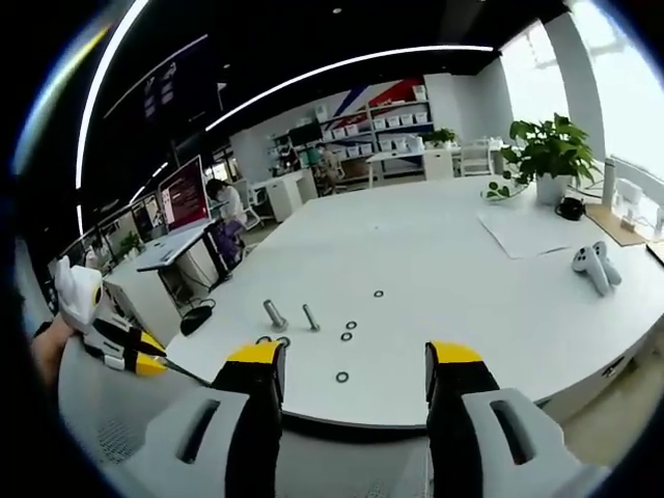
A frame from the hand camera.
The spot at (237, 234) from the spot at (502, 311), distance, in feet? Leave out the unit.
Answer: 9.4
Say whether the spot at (286, 211) sits closer to the lens than the spot at (310, 211) does.
Answer: No.
Looking at this photo, is the spot at (467, 142) farther from the camera than the spot at (502, 311)?
Answer: Yes.
